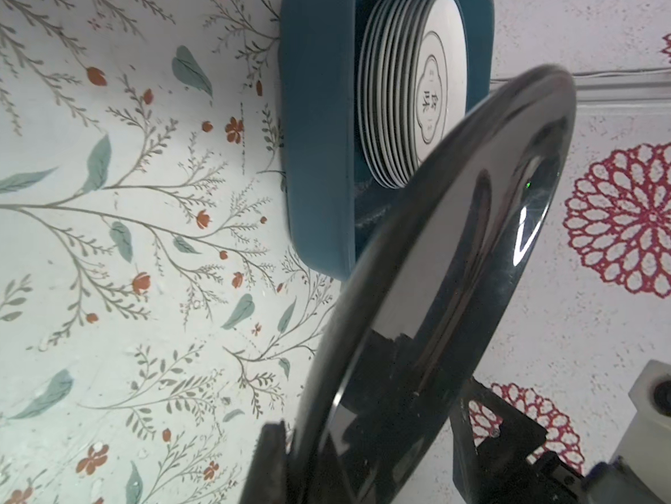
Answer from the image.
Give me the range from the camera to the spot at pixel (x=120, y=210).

About 19.1 centimeters from the camera.

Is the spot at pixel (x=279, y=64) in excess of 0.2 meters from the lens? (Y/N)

Y.

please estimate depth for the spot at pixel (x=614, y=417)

Roughly 60.6 centimeters from the viewpoint.

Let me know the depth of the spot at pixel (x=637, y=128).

62.2 centimeters from the camera.

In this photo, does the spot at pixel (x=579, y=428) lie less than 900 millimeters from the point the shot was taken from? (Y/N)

Y.

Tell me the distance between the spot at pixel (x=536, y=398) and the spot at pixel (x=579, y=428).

Just about 6.0 centimeters.

